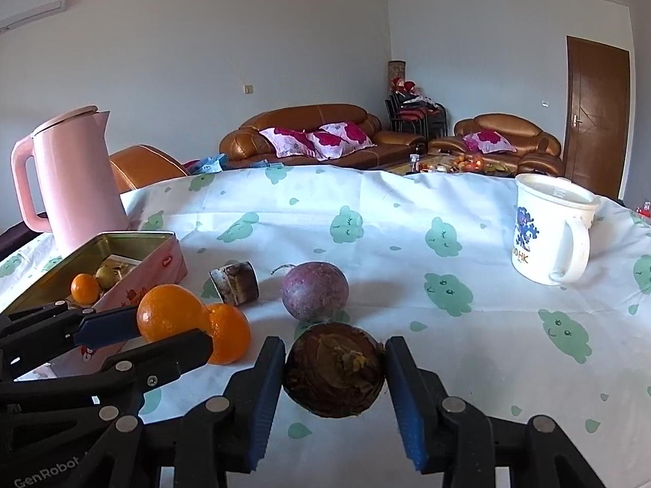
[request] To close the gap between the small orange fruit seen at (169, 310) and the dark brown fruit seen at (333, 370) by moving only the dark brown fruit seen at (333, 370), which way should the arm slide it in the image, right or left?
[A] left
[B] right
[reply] [A] left
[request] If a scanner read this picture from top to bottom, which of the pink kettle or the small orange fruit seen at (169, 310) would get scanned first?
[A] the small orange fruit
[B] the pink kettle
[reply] [B] the pink kettle
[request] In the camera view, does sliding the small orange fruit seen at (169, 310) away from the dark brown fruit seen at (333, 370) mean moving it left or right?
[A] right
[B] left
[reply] [B] left
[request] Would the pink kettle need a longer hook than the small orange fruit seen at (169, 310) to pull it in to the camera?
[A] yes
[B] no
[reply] [A] yes
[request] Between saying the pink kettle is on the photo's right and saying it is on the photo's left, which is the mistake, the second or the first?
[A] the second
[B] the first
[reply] [B] the first
